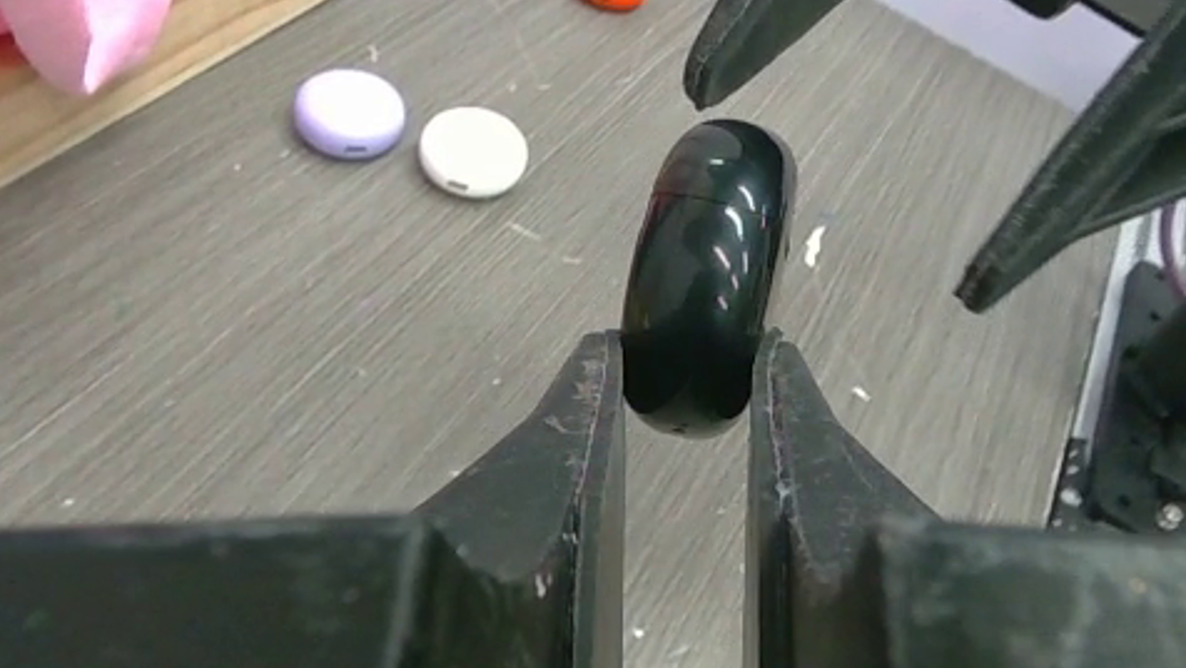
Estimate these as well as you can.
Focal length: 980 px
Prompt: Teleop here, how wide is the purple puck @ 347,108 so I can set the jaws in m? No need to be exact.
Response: 0.05

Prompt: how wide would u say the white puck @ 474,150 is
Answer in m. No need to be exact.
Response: 0.05

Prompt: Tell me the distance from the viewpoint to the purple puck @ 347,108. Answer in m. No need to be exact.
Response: 0.44

